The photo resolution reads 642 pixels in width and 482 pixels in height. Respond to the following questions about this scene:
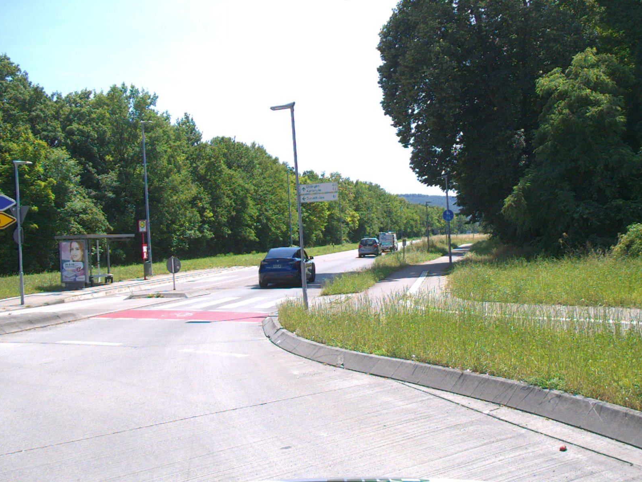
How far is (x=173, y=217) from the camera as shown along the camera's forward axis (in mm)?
64119

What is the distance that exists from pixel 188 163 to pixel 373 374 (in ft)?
221

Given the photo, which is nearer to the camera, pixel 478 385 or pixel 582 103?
pixel 478 385

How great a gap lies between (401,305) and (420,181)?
2853cm

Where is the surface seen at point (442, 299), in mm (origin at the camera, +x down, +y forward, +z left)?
(913, 10570, -2000)

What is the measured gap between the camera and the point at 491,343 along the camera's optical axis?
7311 mm

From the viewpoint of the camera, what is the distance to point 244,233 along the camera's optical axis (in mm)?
79145

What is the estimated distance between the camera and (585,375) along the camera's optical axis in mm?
5704

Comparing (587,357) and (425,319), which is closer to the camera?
(587,357)

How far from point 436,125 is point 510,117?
4649mm

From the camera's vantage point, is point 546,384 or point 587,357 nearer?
point 546,384

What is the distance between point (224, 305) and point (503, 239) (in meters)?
27.7

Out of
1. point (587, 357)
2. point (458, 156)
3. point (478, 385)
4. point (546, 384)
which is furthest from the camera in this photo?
point (458, 156)

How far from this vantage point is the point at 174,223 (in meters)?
65.4

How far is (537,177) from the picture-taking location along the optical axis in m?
27.5

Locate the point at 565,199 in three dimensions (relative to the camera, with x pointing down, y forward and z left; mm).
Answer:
(-1630, 26200, -9998)

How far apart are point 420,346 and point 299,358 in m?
2.05

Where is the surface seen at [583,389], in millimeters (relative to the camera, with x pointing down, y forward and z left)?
(1240, 5596, -2297)

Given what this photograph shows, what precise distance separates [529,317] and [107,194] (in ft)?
165

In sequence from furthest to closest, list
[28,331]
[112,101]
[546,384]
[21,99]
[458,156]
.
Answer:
[112,101], [21,99], [458,156], [28,331], [546,384]

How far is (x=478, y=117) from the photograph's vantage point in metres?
42.5

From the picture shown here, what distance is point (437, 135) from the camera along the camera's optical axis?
35056mm

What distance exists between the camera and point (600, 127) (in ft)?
92.4
